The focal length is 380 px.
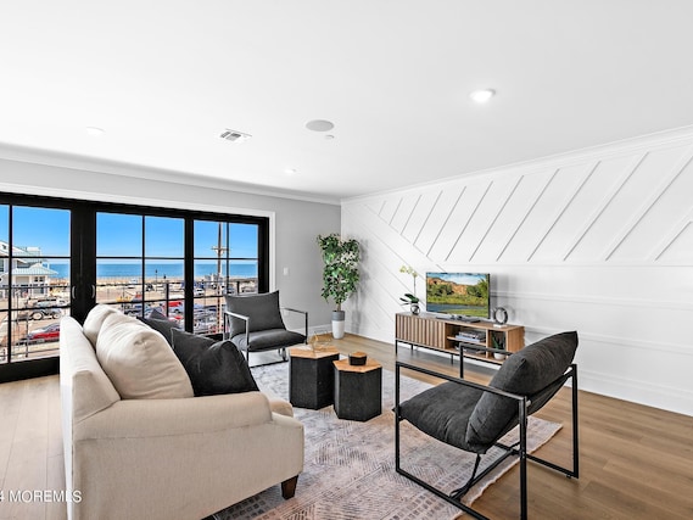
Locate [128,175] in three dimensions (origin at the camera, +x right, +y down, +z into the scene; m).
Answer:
(-2.58, -1.00, 4.48)

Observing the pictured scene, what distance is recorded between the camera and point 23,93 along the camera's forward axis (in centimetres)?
248

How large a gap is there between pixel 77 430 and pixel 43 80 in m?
2.15

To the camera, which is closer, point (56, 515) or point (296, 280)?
point (56, 515)

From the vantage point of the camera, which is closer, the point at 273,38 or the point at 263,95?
the point at 273,38

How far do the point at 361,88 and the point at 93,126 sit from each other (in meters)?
2.24

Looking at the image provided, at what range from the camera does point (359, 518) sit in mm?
1822

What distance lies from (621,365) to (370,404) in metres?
2.39

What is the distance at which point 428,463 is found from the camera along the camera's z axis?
2.31 m

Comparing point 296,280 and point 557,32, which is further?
point 296,280

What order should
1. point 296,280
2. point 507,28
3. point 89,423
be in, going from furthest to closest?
point 296,280 > point 507,28 > point 89,423

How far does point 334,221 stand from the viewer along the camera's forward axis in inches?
257

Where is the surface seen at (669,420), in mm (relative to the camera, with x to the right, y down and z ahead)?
(2554, 1272, 2953)

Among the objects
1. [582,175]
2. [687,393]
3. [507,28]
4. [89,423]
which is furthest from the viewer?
[582,175]

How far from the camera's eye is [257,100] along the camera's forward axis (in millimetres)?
2591

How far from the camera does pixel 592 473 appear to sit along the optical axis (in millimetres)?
2216

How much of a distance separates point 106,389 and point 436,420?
154cm

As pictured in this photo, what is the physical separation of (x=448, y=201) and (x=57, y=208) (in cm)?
456

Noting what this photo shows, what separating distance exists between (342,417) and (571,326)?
249 cm

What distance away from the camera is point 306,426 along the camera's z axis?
9.18ft

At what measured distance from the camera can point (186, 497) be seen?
1598 mm

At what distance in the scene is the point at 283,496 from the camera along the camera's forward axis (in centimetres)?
197

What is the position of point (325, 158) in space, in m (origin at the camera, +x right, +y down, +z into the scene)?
(-0.22, -1.07, 3.99)
